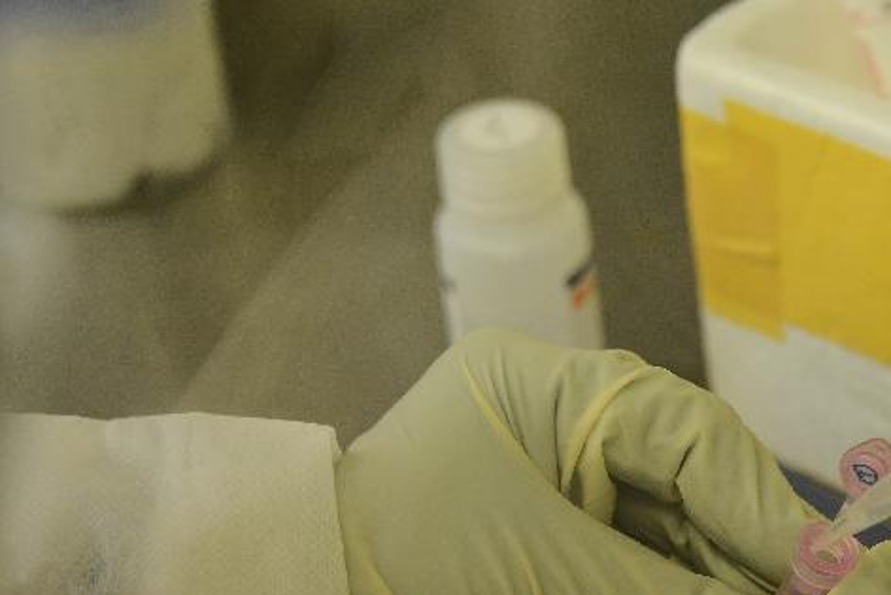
### the white plastic bottle at column 514, row 227 how wide
Reply in plain English.
A gripper closing on the white plastic bottle at column 514, row 227 needs an opening of about 3.3 centimetres.

### Give me the width of the white bottle cap, please. Reply in plain English.
The span of the white bottle cap from edge to edge is 2.8 centimetres.

### Say the depth of the white plastic bottle at column 514, row 227. Reply in plain English.
The white plastic bottle at column 514, row 227 lies at roughly 64.7 centimetres from the camera.

### How far apart, point to point, are the white plastic bottle at column 514, row 227 and the green latex glove at column 540, row 533? Reply in plain English.
The white plastic bottle at column 514, row 227 and the green latex glove at column 540, row 533 are 9.9 centimetres apart.

